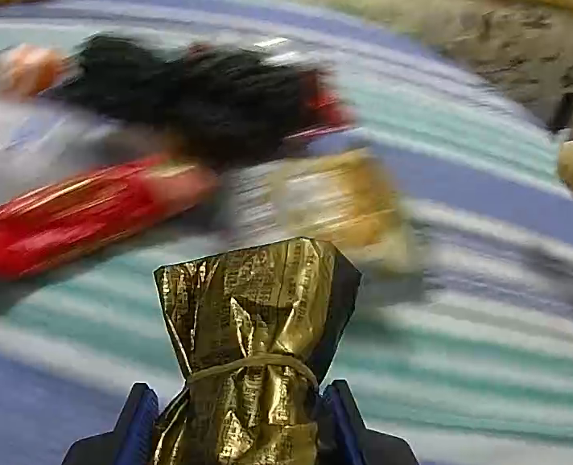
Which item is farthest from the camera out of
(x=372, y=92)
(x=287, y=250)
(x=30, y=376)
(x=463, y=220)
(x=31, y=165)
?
(x=372, y=92)

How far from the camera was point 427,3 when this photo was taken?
67.9 centimetres

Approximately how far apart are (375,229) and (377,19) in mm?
542

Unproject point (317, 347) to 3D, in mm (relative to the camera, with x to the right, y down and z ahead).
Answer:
(7, 26, 112)

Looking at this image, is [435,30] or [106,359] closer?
[106,359]

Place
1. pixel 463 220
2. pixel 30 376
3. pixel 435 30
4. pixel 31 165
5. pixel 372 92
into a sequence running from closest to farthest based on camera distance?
pixel 30 376 → pixel 31 165 → pixel 463 220 → pixel 372 92 → pixel 435 30

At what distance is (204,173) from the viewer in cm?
22.2

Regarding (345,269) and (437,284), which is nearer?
(345,269)

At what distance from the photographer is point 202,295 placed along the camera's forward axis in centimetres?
12.1

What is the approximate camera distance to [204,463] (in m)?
0.091

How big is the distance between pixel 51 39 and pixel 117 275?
256 millimetres

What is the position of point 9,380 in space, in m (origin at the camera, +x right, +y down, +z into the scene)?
(-0.105, 0.055, 0.161)

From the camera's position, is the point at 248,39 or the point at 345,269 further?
the point at 248,39

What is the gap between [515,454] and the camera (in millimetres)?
179

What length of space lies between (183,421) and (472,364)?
0.505 feet

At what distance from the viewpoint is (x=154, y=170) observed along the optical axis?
0.705 ft

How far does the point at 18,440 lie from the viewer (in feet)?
0.480

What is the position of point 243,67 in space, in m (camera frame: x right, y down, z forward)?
(-0.018, -0.073, 0.209)

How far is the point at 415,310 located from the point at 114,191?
146 mm

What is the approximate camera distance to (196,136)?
211 mm

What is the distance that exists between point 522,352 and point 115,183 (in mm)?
207

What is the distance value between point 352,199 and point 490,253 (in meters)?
0.111

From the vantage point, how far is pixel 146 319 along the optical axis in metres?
0.193
